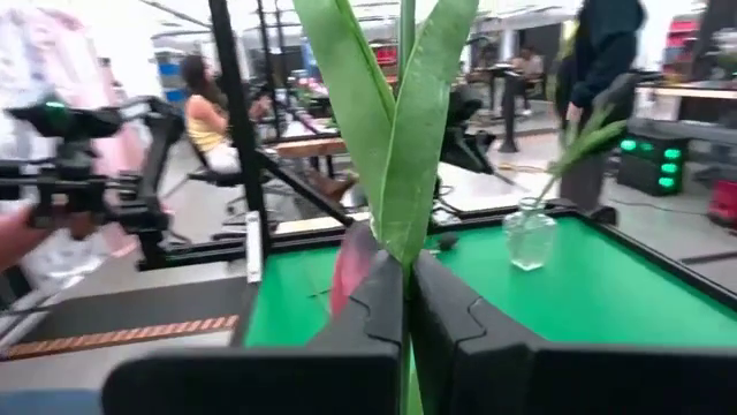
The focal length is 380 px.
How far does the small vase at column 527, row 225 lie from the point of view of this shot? 67.9 centimetres, roughly.
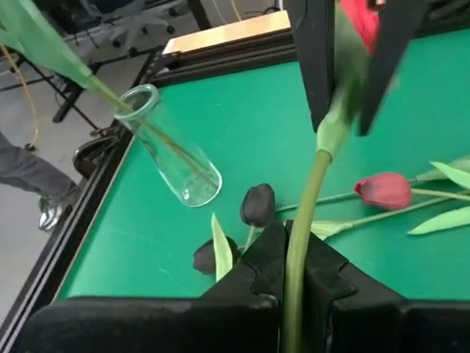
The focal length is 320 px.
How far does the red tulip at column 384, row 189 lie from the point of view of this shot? 28.4 centimetres, roughly.
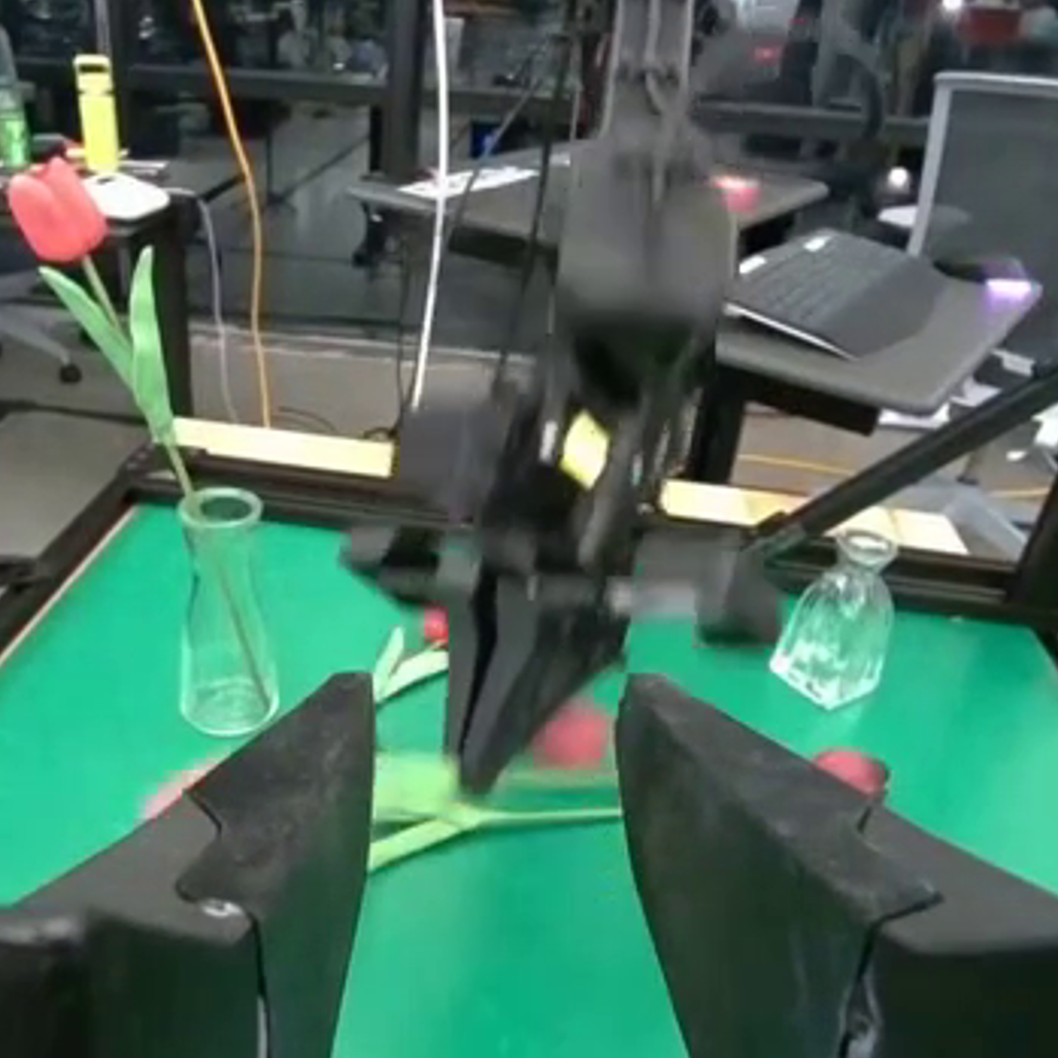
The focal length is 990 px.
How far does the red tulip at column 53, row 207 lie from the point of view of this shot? 46.5 centimetres, roughly.
